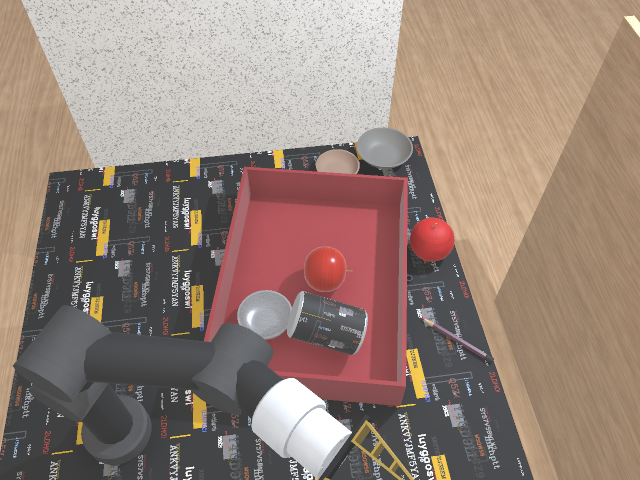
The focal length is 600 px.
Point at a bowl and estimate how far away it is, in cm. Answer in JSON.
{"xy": [384, 147], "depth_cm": 122.7}
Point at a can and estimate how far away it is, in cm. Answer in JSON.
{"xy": [327, 323], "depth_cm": 89.2}
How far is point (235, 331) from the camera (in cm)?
67.1
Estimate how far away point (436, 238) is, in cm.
101.0
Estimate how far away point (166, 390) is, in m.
0.920
